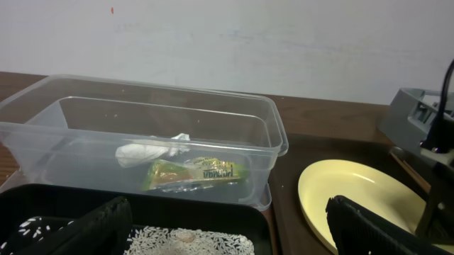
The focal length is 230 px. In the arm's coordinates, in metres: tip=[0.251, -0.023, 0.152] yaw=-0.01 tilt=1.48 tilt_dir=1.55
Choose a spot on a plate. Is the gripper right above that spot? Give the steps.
Plate: at (333, 177)
Going straight down, the gripper lands: below the image
Gap right in the image ≈ 0.189 m
Gap up in the image ≈ 0.204 m
Image right, in the arm's axes = (cos(yaw), sin(yaw)) = (cos(-0.01), sin(-0.01)) = (1.000, -0.010)
Image up, in the arm's axes = (-sin(yaw), cos(yaw)) = (0.010, 1.000)
Move = gap right × image right + gap up × image up = 0.189 × (1.000, -0.010) + 0.204 × (0.010, 1.000) = (0.191, 0.202) m
New position = tip + move = (0.251, -0.023) + (0.191, 0.202) = (0.442, 0.179) m
Length of the move = √(0.191² + 0.202²) = 0.278 m
Lined up (within 0.02 m)? 0.278 ≥ 0.02, so no
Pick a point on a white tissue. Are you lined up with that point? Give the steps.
White tissue: at (135, 154)
Going straight down, the gripper lands: below the image
Gap right in the image ≈ -0.089 m
Gap up in the image ≈ 0.134 m
Image right, in the arm's axes = (cos(yaw), sin(yaw)) = (cos(-0.01), sin(-0.01)) = (1.000, -0.010)
Image up, in the arm's axes = (-sin(yaw), cos(yaw)) = (0.010, 1.000)
Move = gap right × image right + gap up × image up = -0.089 × (1.000, -0.010) + 0.134 × (0.010, 1.000) = (-0.088, 0.135) m
New position = tip + move = (0.251, -0.023) + (-0.088, 0.135) = (0.163, 0.112) m
Length of the move = √((-0.088)² + 0.135²) = 0.161 m
Lined up (within 0.02 m)? 0.161 ≥ 0.02, so no
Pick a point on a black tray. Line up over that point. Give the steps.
Black tray: at (32, 200)
Going straight down, the gripper lands: below the image
Gap right in the image ≈ -0.187 m
Gap up in the image ≈ 0.100 m
Image right, in the arm's axes = (cos(yaw), sin(yaw)) = (cos(-0.01), sin(-0.01)) = (1.000, -0.010)
Image up, in the arm's axes = (-sin(yaw), cos(yaw)) = (0.010, 1.000)
Move = gap right × image right + gap up × image up = -0.187 × (1.000, -0.010) + 0.100 × (0.010, 1.000) = (-0.186, 0.102) m
New position = tip + move = (0.251, -0.023) + (-0.186, 0.102) = (0.065, 0.079) m
Length of the move = √((-0.186)² + 0.102²) = 0.212 m
Lined up before moving (within 0.02 m)? 0.212 ≥ 0.02, so no
